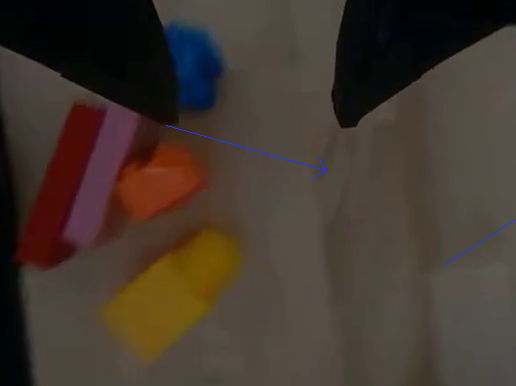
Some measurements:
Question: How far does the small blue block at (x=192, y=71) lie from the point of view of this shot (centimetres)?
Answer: 18 centimeters

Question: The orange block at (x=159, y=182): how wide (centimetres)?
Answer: 4 centimeters

